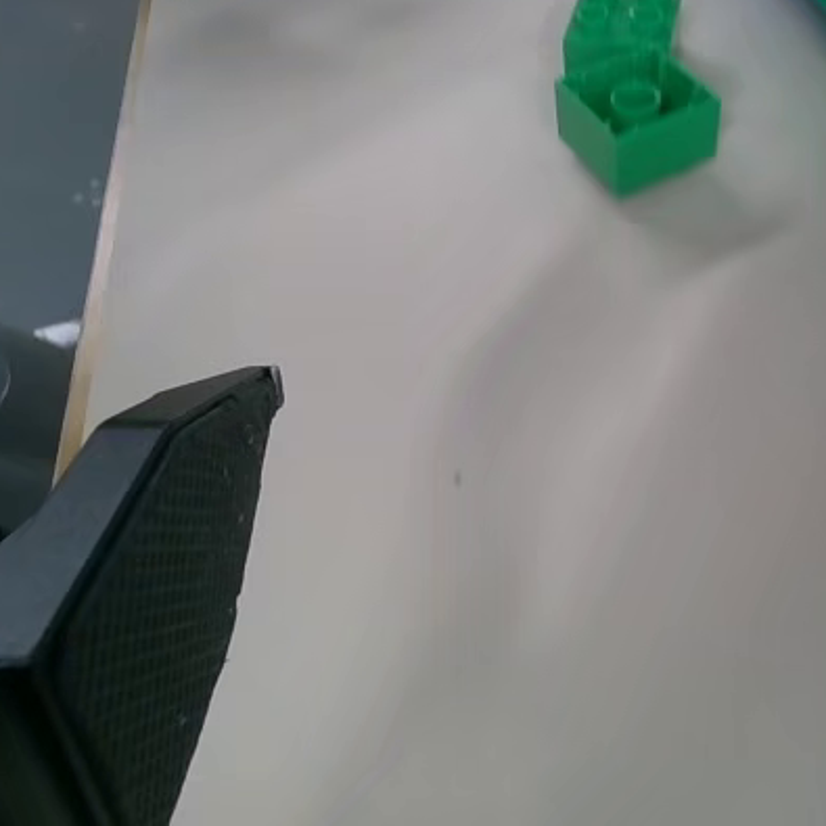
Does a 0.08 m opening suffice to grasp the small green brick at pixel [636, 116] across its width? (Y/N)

Y.

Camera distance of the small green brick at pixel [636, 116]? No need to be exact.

21 cm.

